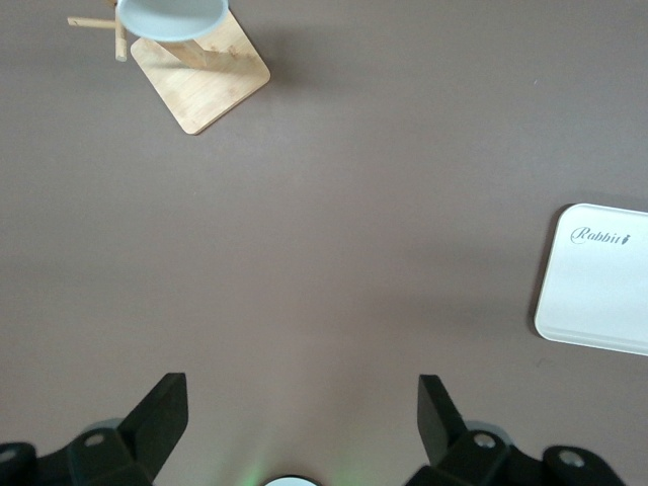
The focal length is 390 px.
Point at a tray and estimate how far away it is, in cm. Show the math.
Location: (596, 290)
Edge pixels: (589, 346), (610, 208)
Size in pixels = sqrt((610 - 589)**2 + (346 - 208)**2) = 140 px
Physical size ~ 22.2 cm
Depth = focal length * physical size / size in pixels = 390 * 22.2 / 140 = 61.8 cm
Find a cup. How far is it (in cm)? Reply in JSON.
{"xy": [173, 15], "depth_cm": 35.5}
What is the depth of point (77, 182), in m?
0.637
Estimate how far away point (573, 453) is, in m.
0.098
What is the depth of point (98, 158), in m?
0.628
